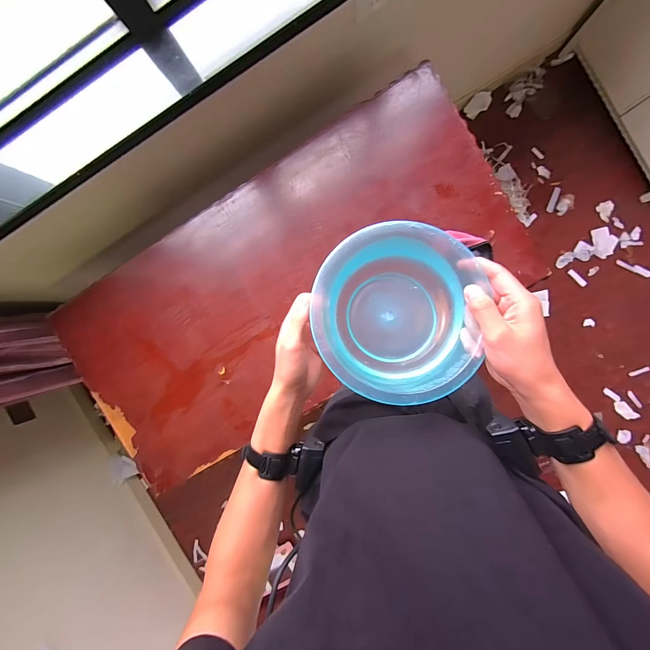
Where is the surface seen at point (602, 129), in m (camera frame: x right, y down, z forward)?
(1.225, -0.862, 1.362)

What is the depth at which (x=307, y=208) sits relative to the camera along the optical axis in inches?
30.00

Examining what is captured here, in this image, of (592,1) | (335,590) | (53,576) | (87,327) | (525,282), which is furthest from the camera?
(53,576)

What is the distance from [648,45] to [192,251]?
5.609ft

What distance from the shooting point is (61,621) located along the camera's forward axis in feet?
4.09

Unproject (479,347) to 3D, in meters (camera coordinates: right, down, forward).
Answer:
(0.169, 0.025, 0.339)

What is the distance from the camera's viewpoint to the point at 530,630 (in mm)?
190

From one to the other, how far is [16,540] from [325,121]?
6.591 ft

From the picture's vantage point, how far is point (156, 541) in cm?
160.4

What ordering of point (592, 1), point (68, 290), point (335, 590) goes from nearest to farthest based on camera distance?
point (335, 590) < point (68, 290) < point (592, 1)

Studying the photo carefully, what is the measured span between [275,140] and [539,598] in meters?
1.21

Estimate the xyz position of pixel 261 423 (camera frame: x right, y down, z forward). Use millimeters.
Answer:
(-86, 132, 414)

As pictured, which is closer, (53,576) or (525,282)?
(525,282)

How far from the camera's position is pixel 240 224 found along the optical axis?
782 millimetres

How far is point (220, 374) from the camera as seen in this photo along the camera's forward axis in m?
0.82

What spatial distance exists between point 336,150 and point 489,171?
0.37 metres

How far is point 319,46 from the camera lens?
0.94 meters

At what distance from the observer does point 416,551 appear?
253mm

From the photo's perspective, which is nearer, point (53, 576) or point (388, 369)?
point (388, 369)

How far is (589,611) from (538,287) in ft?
5.21

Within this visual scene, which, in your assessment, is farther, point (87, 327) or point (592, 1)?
point (592, 1)

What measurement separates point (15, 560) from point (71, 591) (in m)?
0.27

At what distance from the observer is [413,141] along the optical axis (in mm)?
727
